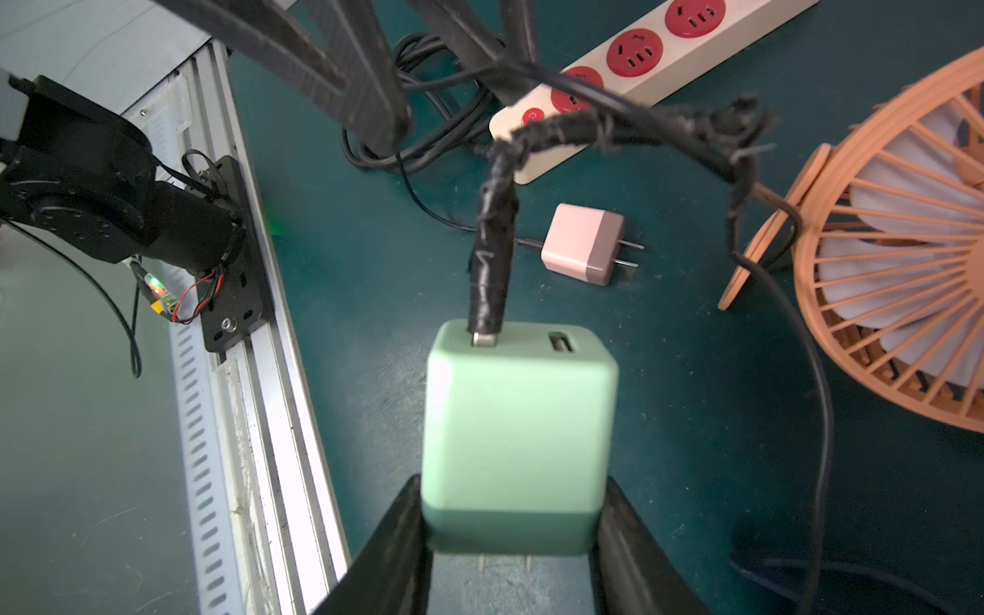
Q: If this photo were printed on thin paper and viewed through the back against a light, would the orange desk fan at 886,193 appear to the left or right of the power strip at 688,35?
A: left
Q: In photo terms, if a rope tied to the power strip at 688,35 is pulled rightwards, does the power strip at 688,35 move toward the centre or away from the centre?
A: away from the centre
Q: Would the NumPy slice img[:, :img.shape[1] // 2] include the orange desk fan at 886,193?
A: no
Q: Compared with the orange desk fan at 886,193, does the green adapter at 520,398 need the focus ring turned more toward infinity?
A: no
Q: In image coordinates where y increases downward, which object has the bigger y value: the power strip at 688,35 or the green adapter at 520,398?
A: the green adapter
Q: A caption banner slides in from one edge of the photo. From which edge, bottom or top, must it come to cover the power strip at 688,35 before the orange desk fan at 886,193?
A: top
